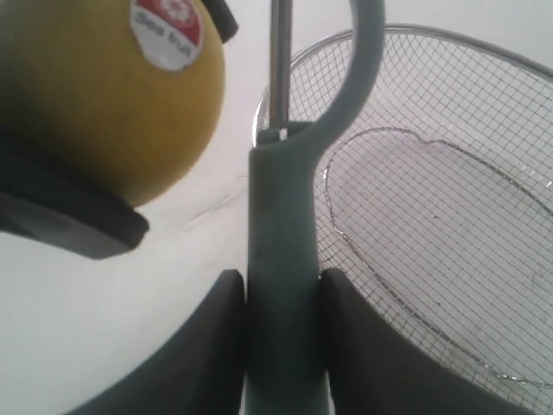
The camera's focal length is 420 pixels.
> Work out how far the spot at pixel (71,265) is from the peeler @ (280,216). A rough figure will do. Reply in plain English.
roughly 10 inches
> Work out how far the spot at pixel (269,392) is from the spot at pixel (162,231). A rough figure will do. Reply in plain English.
roughly 9 inches
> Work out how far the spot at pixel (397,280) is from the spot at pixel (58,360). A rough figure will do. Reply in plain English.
roughly 9 inches
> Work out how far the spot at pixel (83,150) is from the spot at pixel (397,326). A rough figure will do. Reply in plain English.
roughly 9 inches
